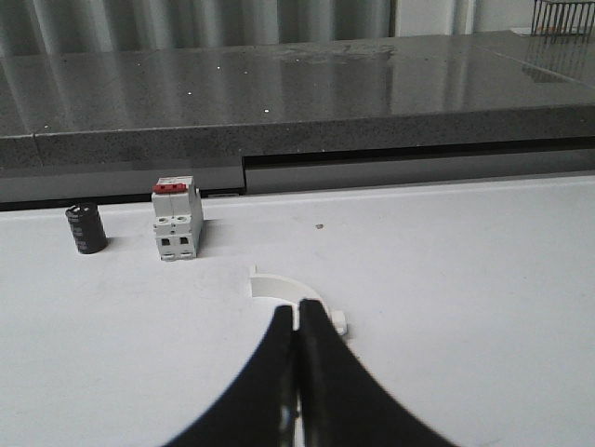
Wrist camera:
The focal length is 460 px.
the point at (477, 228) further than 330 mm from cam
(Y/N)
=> Y.
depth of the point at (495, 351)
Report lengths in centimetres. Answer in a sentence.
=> The point at (495, 351) is at a depth of 33.9 cm.
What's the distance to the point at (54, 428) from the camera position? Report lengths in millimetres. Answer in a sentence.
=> The point at (54, 428) has a depth from the camera of 298 mm.
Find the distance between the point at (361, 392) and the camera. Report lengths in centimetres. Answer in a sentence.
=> From where the picture was taken, the point at (361, 392) is about 7.4 cm away.
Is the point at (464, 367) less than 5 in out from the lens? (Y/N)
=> N.
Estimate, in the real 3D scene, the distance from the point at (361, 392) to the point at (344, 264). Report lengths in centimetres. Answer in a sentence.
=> The distance from the point at (361, 392) to the point at (344, 264) is 37.3 cm.
